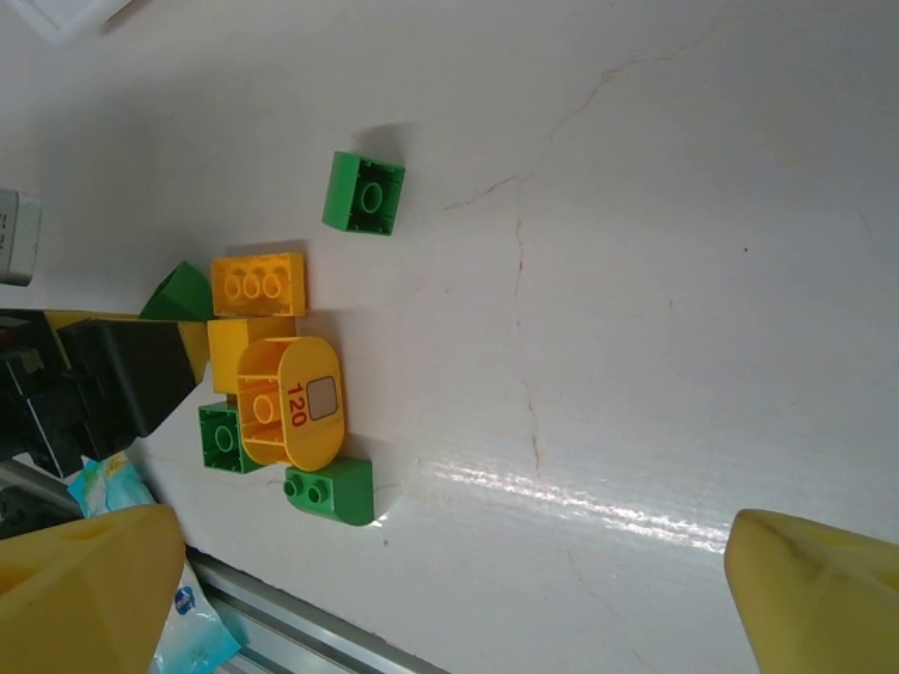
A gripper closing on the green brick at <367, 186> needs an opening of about 3.2 cm.
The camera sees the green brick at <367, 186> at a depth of 23.5 cm.
